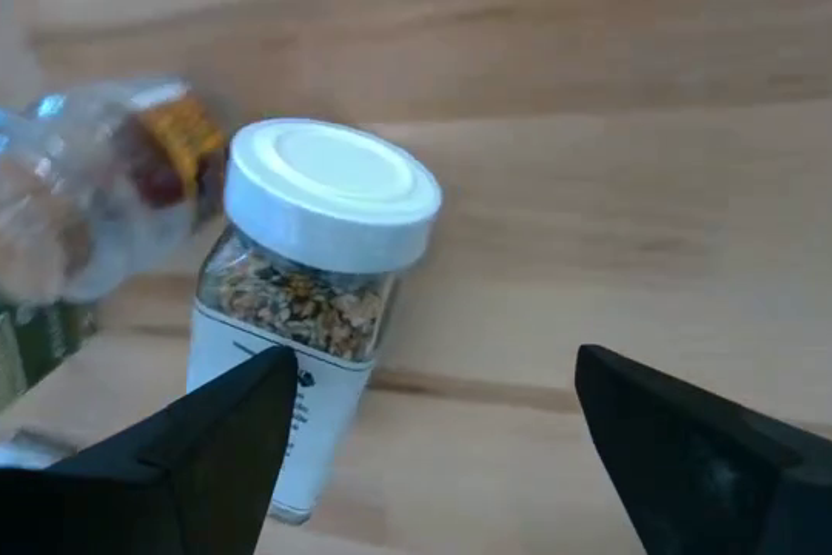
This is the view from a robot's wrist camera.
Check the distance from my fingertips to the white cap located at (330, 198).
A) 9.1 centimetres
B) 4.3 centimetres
B)
